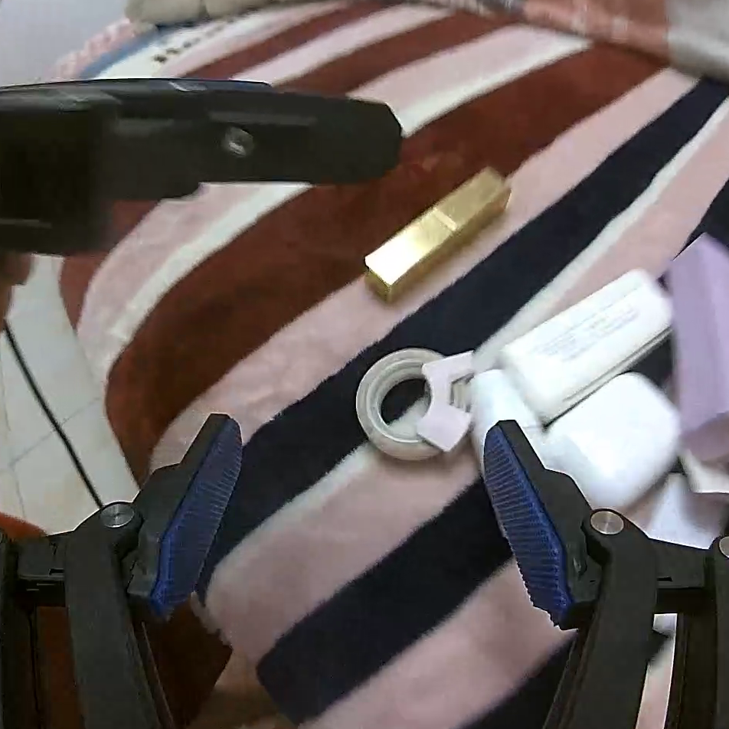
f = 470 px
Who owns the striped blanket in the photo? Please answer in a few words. The photo cannot show that.
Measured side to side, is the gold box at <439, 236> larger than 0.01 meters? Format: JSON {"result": true}
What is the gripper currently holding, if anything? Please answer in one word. Nothing
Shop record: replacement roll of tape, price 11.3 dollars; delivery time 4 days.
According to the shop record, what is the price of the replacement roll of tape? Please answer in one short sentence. The replacement roll of tape is priced at 11.3 dollars.
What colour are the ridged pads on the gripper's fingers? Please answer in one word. Blue
